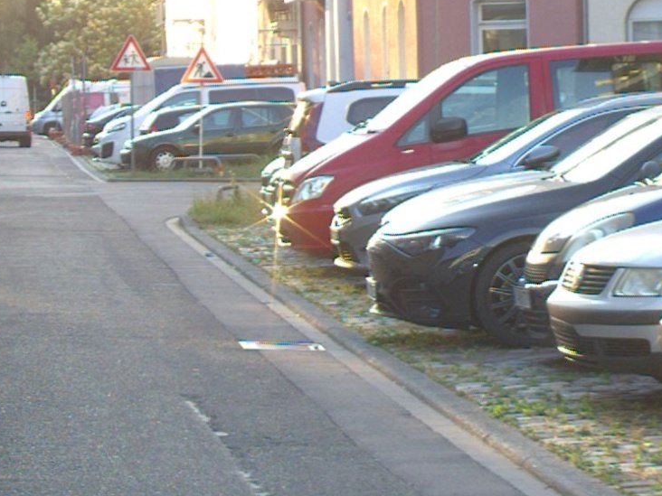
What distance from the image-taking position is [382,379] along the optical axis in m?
18.2

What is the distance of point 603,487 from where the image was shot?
12767 mm

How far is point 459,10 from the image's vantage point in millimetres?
66071

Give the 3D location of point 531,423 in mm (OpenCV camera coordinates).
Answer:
(981, 853, 15205)

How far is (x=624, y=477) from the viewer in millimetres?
12903

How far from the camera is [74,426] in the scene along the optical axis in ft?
50.4

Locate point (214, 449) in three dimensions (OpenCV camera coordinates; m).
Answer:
(-0.55, 0.94, 14.66)

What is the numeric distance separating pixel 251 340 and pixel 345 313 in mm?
1985

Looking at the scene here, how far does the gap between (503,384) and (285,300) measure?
26.4 feet

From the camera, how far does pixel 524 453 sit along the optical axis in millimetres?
14131

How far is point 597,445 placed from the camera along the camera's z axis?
14.2m

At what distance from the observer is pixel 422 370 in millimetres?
18427

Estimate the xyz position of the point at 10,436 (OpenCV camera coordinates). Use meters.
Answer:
(-1.53, 0.90, 14.85)

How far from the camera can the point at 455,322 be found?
19.3 meters
